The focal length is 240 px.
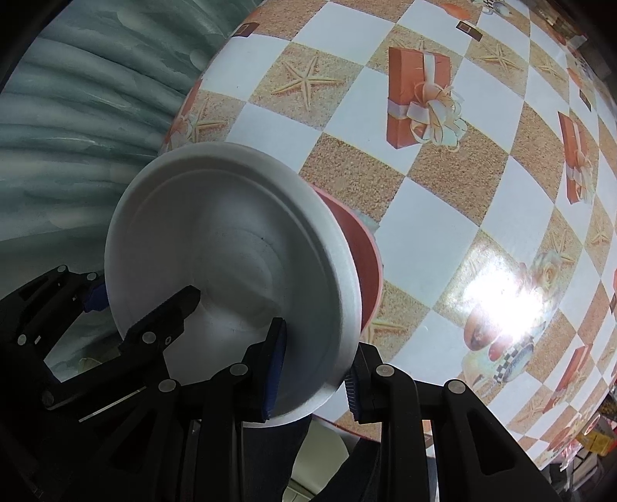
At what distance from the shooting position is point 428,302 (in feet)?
0.446

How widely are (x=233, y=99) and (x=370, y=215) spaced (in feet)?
0.418

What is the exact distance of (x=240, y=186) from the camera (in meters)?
0.086

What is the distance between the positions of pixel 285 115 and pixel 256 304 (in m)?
0.119

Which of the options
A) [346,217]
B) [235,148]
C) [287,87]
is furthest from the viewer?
[287,87]

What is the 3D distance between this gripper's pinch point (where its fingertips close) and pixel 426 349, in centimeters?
8.3

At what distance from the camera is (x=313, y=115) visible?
131 millimetres

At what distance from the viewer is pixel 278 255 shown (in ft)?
0.360

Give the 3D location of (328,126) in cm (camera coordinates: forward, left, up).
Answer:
(13.1, -1.3, 8.5)

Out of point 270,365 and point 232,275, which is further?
point 232,275

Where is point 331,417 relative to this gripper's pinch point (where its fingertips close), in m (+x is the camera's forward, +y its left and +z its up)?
(0.032, -0.018, -0.088)

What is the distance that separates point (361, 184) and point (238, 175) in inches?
3.24

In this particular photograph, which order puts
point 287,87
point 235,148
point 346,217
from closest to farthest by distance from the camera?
point 235,148 < point 346,217 < point 287,87

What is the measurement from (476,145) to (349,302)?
0.467 feet

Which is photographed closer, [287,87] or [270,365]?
[270,365]

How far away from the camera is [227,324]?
12.5 cm

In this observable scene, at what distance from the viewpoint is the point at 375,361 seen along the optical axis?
7.8 cm

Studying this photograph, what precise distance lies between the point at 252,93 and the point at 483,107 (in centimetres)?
16.8

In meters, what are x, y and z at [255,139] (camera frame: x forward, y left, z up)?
(0.139, 0.035, 0.082)

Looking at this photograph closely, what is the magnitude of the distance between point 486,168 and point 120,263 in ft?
0.730

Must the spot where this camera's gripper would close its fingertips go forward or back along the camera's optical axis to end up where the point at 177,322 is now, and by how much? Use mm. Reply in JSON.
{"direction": "back", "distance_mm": 32}

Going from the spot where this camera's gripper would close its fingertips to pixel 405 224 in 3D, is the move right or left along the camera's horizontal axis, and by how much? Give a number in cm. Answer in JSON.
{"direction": "right", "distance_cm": 5.7}

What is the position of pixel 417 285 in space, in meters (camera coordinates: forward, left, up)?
(0.136, -0.068, -0.014)

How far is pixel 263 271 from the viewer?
0.115m

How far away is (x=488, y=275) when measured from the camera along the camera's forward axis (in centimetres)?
12.6

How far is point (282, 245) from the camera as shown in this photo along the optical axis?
0.343 feet

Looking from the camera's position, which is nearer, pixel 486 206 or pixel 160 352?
pixel 160 352
